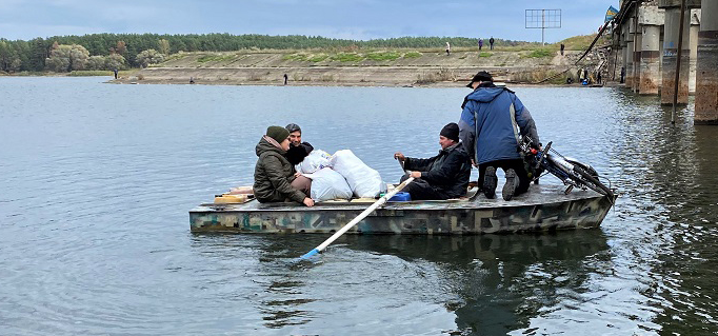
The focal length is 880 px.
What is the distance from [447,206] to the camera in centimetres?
1226

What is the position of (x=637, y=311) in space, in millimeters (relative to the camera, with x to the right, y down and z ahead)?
(2862, 1472, 8893)

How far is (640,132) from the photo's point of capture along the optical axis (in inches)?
1188

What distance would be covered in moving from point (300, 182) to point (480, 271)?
356cm

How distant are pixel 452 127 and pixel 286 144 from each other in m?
2.49

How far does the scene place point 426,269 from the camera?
10.9 meters

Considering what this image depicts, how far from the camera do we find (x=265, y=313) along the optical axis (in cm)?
937

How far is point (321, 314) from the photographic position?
30.3 feet

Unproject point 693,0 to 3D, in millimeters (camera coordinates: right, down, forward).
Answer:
(14555, -7298, 37839)

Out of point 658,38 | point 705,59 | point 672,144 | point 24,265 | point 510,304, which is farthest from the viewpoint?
point 658,38

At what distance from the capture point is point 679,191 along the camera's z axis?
1669cm

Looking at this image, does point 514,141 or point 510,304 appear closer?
point 510,304

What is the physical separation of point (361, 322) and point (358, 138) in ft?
71.1

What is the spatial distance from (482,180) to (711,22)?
20099 millimetres

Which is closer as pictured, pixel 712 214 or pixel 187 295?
pixel 187 295

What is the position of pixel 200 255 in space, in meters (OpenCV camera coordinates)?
(-2.15, 1.19, 12.15)

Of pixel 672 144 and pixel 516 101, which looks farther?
pixel 672 144

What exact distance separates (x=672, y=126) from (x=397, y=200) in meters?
21.8

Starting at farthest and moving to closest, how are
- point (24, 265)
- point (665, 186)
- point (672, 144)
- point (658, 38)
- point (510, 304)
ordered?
point (658, 38) > point (672, 144) > point (665, 186) > point (24, 265) > point (510, 304)

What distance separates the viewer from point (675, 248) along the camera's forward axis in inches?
458

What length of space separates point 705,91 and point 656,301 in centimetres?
2394

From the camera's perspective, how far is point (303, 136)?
107 feet

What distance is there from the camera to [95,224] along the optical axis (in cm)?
1486
